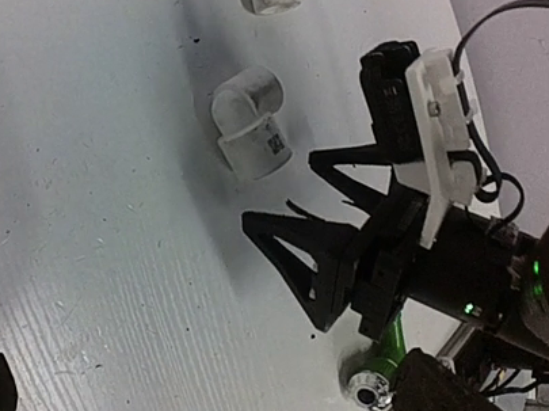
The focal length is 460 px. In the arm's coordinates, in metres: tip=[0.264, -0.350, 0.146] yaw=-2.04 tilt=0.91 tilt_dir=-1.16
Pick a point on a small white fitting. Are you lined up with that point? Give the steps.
Small white fitting: at (252, 144)
Going straight down, the gripper lands at: (25, 307)
Gap right in the picture ≈ 0.114 m
Gap up in the picture ≈ 0.089 m
Picture right, in the arm's axes = (cos(yaw), sin(yaw)) = (cos(-2.04), sin(-2.04)) = (-0.452, -0.892)
Picture up, in the arm's axes = (-sin(yaw), cos(yaw)) = (0.892, -0.452)
Move = gap right · picture right + gap up · picture up = 0.114 · (-0.452, -0.892) + 0.089 · (0.892, -0.452) = (0.028, -0.142) m
New position = tip + move = (0.264, -0.350) + (0.028, -0.142) = (0.292, -0.492) m
Distance to move = √(0.028² + (-0.142)²) = 0.145 m
Lined up (within 0.02 m)? 0.145 ≥ 0.02, so no
